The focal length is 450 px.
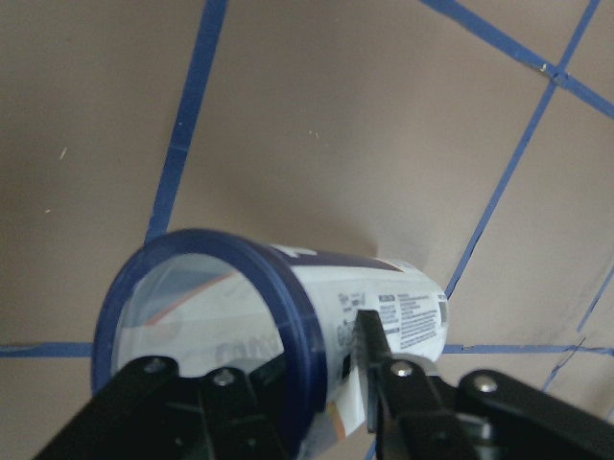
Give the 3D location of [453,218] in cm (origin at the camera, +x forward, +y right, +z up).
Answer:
(33.5, 10.3, 0.8)

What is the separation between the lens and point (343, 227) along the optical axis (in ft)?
0.959

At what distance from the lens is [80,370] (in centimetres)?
25.1

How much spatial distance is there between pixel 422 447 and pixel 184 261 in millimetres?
104

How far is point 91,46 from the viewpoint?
188 mm

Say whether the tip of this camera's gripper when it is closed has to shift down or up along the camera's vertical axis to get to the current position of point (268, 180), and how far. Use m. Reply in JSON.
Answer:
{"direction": "up", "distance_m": 0.066}

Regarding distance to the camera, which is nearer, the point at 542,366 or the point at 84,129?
the point at 84,129

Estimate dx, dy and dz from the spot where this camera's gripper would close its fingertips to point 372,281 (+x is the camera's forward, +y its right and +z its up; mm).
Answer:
(32, 13, 16)

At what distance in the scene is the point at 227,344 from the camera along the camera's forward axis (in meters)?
0.198

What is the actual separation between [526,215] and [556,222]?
4.7 centimetres

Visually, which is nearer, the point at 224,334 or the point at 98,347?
the point at 98,347

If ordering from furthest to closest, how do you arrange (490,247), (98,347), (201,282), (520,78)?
(490,247) > (520,78) > (201,282) > (98,347)

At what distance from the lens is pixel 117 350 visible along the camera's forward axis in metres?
0.160

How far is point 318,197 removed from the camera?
0.273 meters

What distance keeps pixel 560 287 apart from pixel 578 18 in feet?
0.847

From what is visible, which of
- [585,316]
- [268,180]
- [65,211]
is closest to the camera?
[65,211]

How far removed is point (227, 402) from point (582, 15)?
1.130 ft

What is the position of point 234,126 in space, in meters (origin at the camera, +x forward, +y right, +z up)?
(0.231, -0.041, 0.053)

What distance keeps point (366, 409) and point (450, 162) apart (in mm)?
223

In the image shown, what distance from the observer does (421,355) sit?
0.403 ft

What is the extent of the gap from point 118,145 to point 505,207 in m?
0.285

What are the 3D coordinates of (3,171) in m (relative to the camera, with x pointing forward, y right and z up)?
(0.193, -0.135, 0.025)

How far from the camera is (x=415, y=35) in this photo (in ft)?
0.838

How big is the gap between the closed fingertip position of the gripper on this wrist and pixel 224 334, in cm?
6.6

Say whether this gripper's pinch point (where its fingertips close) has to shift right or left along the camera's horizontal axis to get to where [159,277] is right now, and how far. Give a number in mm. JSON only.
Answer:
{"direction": "left", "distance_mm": 67}

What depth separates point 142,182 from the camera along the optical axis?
0.222 metres

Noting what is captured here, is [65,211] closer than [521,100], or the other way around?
[65,211]
